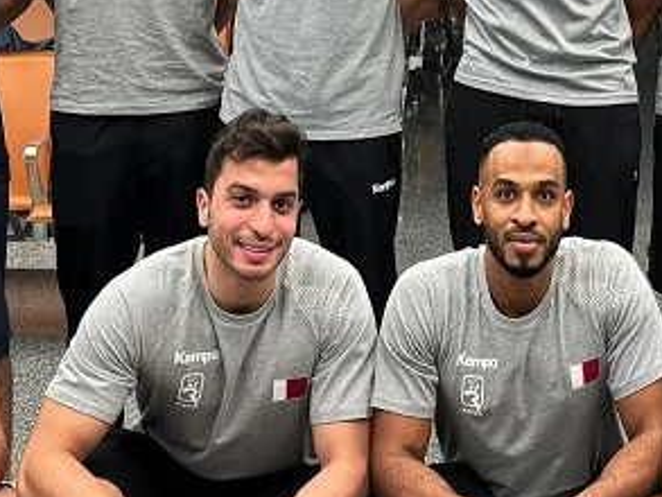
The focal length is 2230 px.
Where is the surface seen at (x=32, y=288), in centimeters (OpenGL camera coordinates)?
(-105, -14, -818)

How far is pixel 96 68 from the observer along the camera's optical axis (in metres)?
4.72

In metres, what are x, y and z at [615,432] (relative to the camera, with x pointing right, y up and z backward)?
(0.50, -0.32, -3.89)

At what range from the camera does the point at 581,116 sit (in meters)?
4.54

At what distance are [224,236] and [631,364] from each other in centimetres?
72

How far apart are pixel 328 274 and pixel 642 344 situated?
0.55m

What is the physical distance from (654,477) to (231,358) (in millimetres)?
738

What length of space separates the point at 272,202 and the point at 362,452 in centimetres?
45

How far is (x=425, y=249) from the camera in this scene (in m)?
8.76

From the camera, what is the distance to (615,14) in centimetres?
456

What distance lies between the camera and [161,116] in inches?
186

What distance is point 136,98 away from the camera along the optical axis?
4711mm

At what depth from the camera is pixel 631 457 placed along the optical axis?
3701mm

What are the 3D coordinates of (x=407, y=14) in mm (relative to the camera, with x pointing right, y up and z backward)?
(163, 498, -4761)

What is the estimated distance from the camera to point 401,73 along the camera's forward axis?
4544 mm

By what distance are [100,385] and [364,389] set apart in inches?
17.0

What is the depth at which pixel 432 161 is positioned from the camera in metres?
12.0
